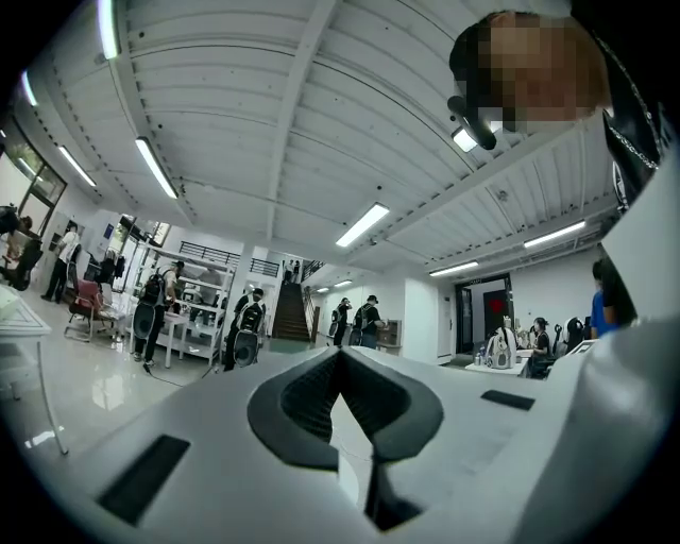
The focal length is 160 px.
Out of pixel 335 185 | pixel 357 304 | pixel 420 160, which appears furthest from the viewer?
pixel 357 304

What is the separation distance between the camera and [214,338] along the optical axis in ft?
7.443

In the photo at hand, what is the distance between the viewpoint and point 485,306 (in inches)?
184.02

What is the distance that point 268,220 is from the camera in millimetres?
2655

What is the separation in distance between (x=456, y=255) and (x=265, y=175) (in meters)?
4.244

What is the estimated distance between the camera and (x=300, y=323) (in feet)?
17.668

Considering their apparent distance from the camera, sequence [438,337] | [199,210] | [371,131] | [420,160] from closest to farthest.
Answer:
[371,131], [420,160], [199,210], [438,337]

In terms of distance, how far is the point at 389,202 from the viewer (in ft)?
7.229

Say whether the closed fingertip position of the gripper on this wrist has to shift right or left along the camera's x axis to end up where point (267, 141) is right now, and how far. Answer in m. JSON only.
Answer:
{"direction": "left", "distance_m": 0.802}

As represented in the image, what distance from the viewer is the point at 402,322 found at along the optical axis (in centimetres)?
356.6

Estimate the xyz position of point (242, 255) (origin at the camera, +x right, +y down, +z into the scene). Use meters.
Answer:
(-2.152, -0.327, 3.299)

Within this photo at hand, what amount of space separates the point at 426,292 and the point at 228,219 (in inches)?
207.36

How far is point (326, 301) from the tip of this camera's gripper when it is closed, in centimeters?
607.9

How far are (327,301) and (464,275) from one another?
4.723 metres

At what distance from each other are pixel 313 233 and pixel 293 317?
339.0cm

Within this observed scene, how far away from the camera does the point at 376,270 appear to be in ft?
15.165

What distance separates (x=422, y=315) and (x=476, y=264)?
1847mm

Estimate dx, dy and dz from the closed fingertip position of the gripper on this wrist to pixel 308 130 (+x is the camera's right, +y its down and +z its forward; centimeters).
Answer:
(-30.4, -147.5, 119.1)

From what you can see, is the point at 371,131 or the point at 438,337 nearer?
the point at 371,131

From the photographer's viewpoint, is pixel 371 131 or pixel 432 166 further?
pixel 432 166

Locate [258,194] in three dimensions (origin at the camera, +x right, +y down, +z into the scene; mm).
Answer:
(-1289, -1224, 2309)

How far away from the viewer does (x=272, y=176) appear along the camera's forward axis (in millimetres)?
1679

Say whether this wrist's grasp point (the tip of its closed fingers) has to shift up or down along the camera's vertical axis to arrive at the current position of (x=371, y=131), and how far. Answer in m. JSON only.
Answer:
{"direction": "up", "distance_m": 1.414}

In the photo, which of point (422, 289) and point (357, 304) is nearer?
point (422, 289)

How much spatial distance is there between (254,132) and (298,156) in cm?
57.0

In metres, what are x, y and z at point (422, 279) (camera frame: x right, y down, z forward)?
(2.341, 0.279, 4.123)

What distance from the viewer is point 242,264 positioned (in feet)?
10.714
